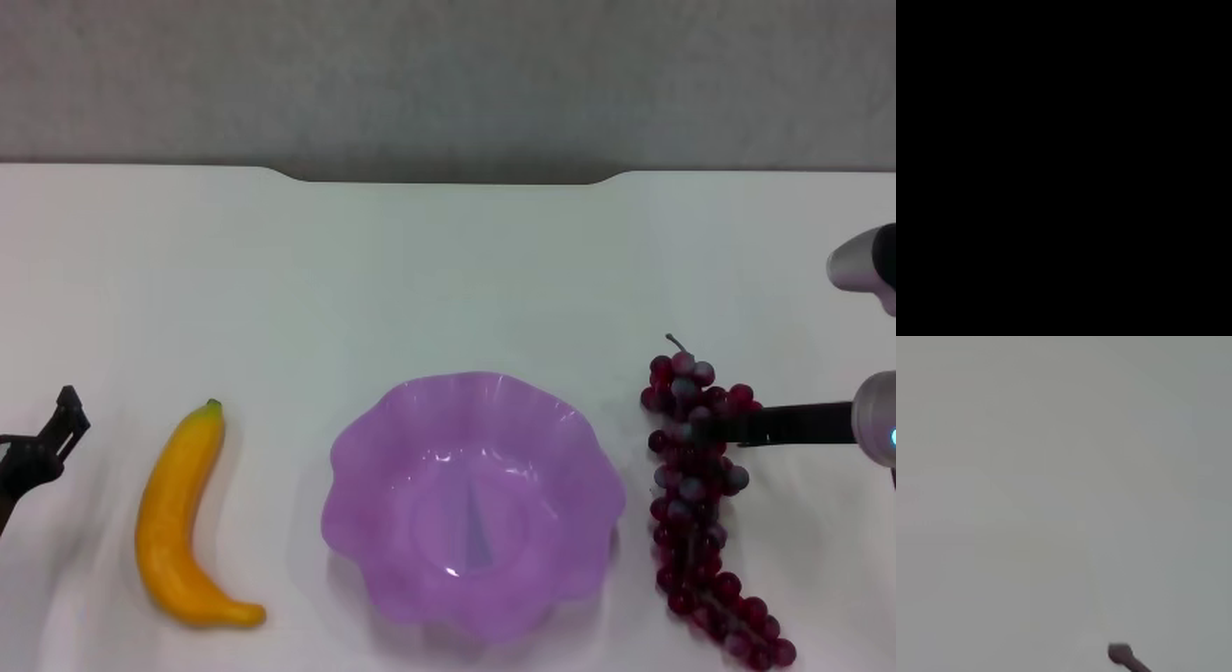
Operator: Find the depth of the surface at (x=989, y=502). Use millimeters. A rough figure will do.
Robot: 370 mm.
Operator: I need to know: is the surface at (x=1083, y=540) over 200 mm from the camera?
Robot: Yep.
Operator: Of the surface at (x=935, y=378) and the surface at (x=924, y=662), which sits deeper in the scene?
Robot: The surface at (x=935, y=378).
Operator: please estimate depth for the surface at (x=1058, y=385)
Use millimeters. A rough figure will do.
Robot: 409 mm.
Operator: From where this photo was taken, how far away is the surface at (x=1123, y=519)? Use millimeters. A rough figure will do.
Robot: 360 mm.
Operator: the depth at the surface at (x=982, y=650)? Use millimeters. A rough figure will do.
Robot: 331 mm.
